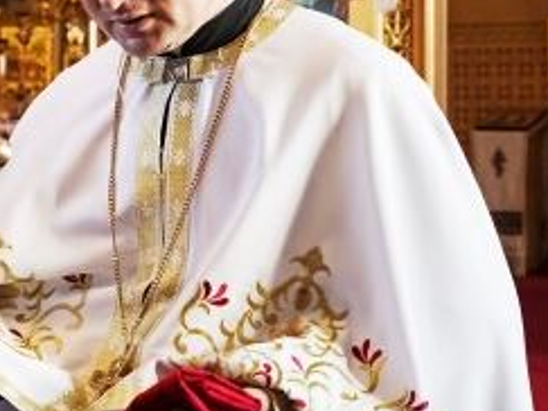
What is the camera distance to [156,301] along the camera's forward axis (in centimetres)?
300

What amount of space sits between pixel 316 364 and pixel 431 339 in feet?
0.57

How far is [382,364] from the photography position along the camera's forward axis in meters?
2.86

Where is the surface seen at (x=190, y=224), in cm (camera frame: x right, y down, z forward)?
(-12, 3, 305)

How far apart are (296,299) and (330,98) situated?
284mm

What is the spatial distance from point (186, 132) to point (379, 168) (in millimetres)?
325

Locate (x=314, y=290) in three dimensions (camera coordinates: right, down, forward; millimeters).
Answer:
(55, 114, 2947)

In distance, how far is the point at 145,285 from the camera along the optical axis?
3.04 m

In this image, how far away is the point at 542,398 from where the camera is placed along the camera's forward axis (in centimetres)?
906

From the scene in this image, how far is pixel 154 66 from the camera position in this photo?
318 centimetres

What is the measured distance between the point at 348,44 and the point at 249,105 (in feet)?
0.55

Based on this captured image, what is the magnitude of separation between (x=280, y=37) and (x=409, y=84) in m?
0.21

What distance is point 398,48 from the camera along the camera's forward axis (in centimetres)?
1016

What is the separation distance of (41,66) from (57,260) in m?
12.0

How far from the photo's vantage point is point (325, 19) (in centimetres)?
320

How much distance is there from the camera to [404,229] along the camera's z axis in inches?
115

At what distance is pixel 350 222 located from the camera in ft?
9.64

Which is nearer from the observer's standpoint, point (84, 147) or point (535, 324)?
point (84, 147)

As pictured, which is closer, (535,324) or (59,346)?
(59,346)

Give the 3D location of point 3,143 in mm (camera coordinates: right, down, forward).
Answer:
(-393, -90, 3159)

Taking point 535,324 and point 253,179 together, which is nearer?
point 253,179
